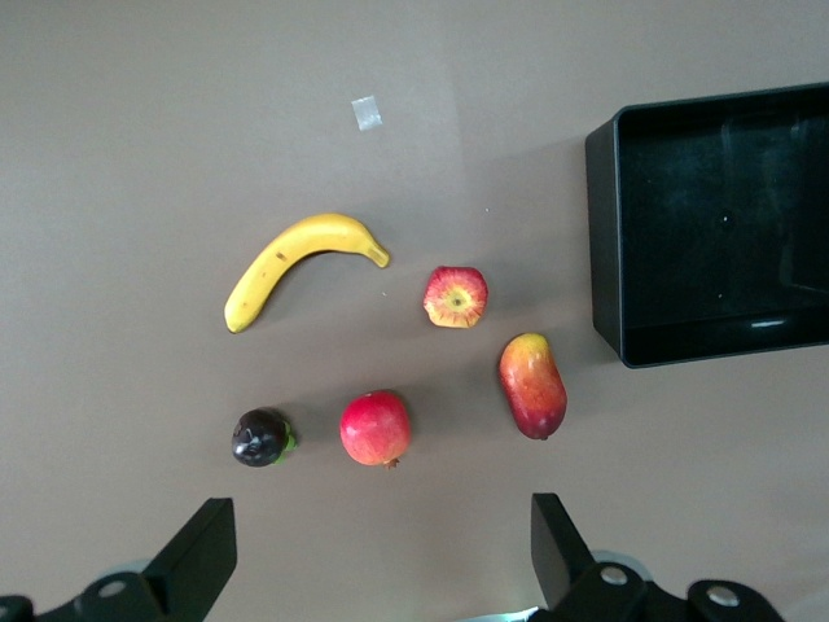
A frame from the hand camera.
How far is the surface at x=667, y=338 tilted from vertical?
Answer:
About 3 deg.
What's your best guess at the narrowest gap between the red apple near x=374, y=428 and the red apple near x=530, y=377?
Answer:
About 10.8cm.
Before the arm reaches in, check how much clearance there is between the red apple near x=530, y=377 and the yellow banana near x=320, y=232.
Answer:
About 15.7cm.
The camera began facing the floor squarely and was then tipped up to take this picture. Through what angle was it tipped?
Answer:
About 13 deg.
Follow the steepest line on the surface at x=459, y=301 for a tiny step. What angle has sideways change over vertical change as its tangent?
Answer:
About 83 deg.
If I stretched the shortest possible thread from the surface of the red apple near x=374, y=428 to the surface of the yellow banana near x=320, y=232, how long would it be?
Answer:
About 12.6cm.
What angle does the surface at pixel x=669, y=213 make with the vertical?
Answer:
About 89 deg.
